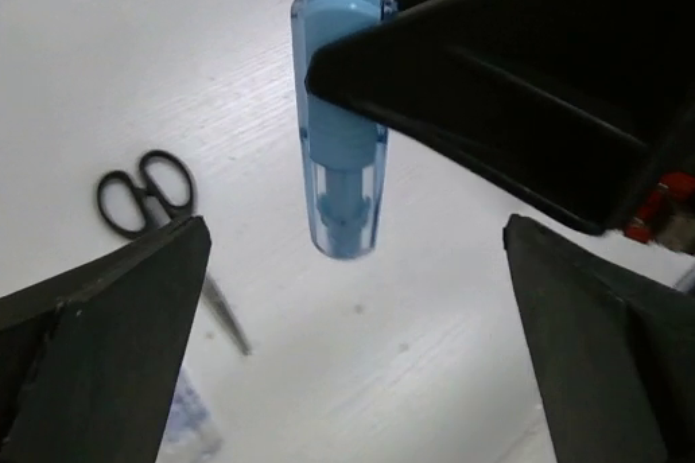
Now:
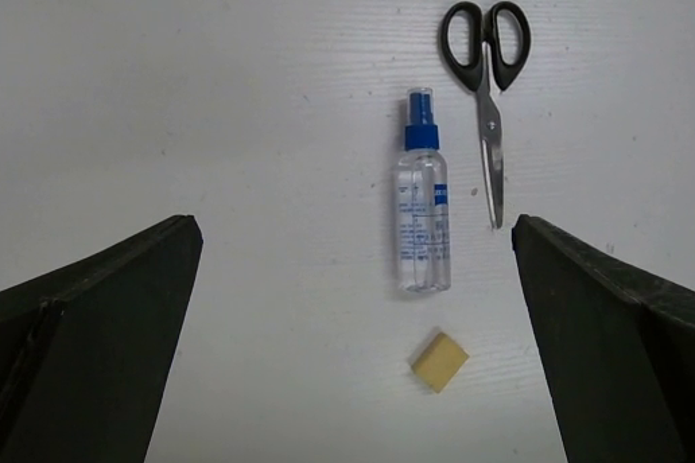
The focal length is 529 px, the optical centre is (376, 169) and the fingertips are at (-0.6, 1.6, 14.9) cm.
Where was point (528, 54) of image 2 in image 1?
[195, 187]
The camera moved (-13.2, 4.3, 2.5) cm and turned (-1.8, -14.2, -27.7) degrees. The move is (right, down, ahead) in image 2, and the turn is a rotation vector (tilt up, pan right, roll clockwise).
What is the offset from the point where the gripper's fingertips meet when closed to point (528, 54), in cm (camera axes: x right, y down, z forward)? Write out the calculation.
In image 1: (195, 187)
Lens distortion: small
Without the rotation = (195, 187) rotated by (1.8, 14.2, 27.7) degrees = (343, 119)
Shift in x = 343 - 528 = -185 px
Pixels from centre = 343 - 376 = -33 px
Depth = (focal length * move right - pixels from centre * move ahead) / shift = (529 * (-13.2) - (-33) * 2.5) / (-185) = (-6982.8 - (-82.5)) / (-185) = -6900.3 / (-185) = 37.3 cm
Right of the camera = (x - centre x) * depth / focal length = (528 - 376) * 37.3 / 529 = 10.7 cm
Down from the camera = (y - centre y) * depth / focal length = (54 - 169) * 37.3 / 529 = -8.1 cm
From the fingertips = (right, down, depth) - fingertips = (10.7, -8.1, 37.3) - (-0.6, 1.6, 14.9) = (11.3, -9.7, 22.4) cm
If I closed now, would that point be between the fingertips? no
